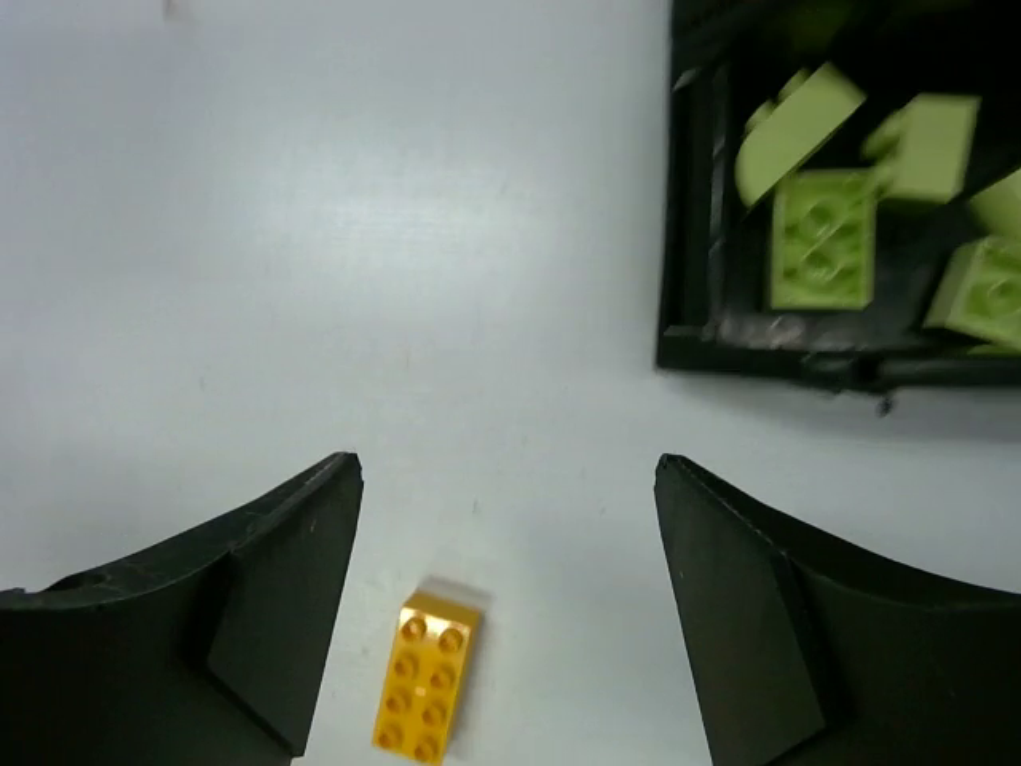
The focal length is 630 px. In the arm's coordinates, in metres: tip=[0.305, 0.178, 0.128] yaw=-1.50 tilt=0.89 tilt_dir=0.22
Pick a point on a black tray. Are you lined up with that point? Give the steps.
Black tray: at (683, 208)
Where the gripper would land if it went straight down: (562, 434)
Error right in the picture: about 0.048 m
Error up in the picture: about 0.082 m
Picture right, in the arm's axes = (cos(yaw), sin(yaw)) = (cos(-1.50), sin(-1.50)) = (0.071, -0.997)
Picture up, in the arm's axes = (-sin(yaw), cos(yaw)) = (0.997, 0.071)
Move = error right * picture right + error up * picture up = 0.048 * (0.071, -0.997) + 0.082 * (0.997, 0.071) = (0.085, -0.042) m
Target = tip + move = (0.305, 0.178) + (0.085, -0.042) = (0.390, 0.136) m
Length of the move = sqrt(0.085^2 + (-0.042)^2) = 0.095 m
Lined up (within 0.02 m)? 0.095 >= 0.02, so no
